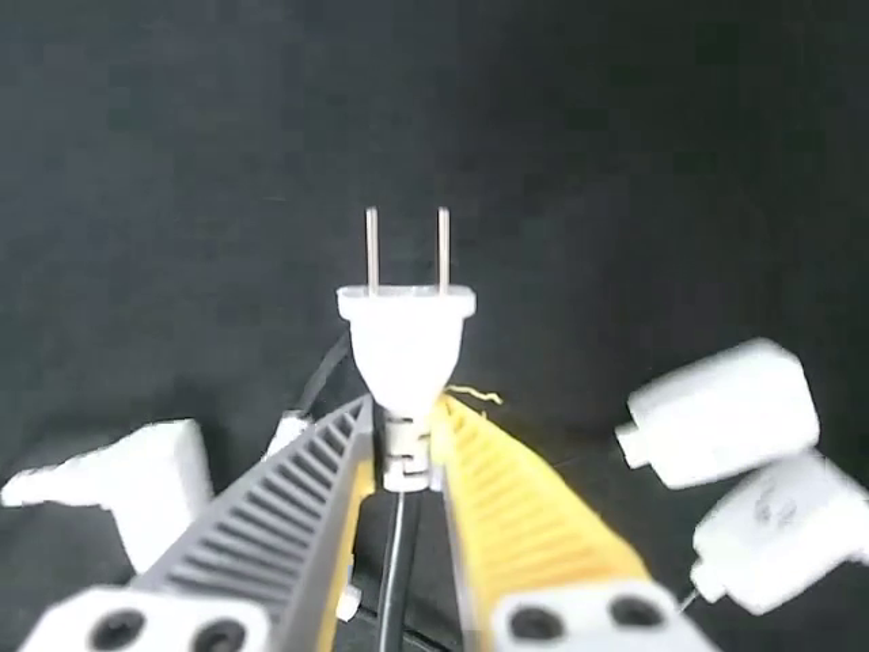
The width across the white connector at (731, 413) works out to 3.4 cm.
